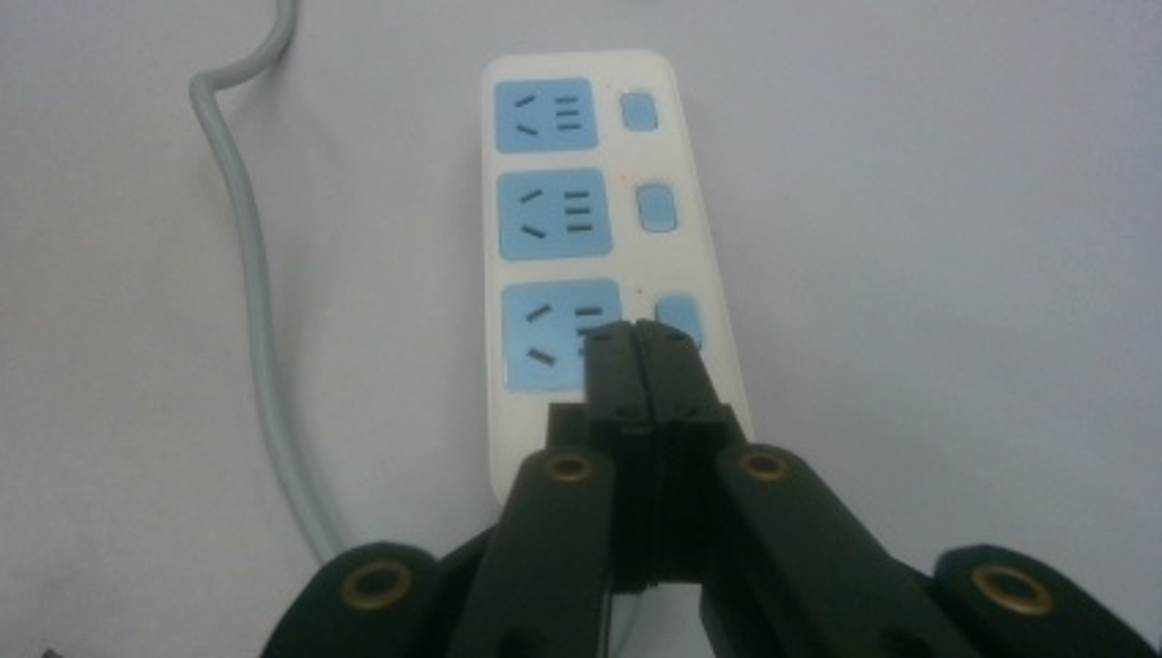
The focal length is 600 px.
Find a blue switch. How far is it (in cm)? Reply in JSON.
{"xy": [656, 196], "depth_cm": 19.0}
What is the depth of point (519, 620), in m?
0.050
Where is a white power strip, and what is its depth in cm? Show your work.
Location: (598, 248)
Endpoints: (486, 281), (708, 234)
Apparent size = sqrt((708 - 486)**2 + (281 - 234)**2) = 227 px
True size ~ 7.0 cm
Depth = focal length * true size / apparent size = 600 * 7.0 / 227 = 18.5 cm
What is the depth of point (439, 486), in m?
0.178
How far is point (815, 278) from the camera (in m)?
0.211
